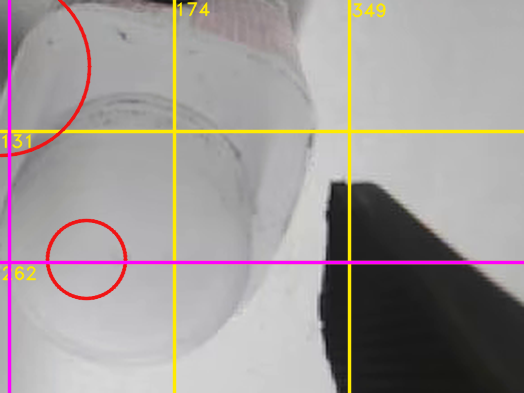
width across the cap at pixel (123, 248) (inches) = 1.5
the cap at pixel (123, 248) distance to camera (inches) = 5.2
